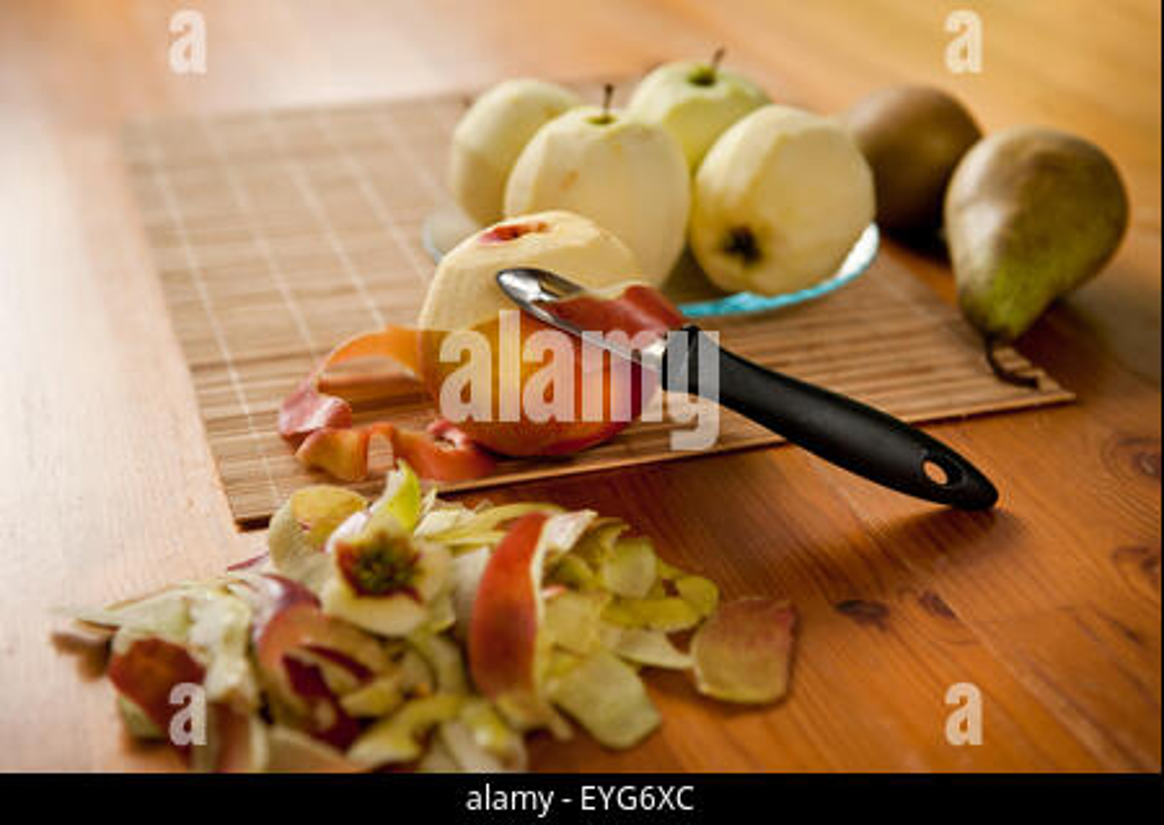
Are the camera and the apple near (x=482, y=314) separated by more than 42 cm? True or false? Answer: True
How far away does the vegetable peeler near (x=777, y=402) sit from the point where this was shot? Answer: Roughly 65.7 cm
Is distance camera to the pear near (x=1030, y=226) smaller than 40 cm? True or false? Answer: False
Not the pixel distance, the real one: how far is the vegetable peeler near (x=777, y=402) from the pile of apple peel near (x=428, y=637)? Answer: Roughly 13.6 cm
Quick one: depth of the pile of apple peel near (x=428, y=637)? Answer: Roughly 59.0 cm
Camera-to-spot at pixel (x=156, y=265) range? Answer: Roughly 83.8 cm
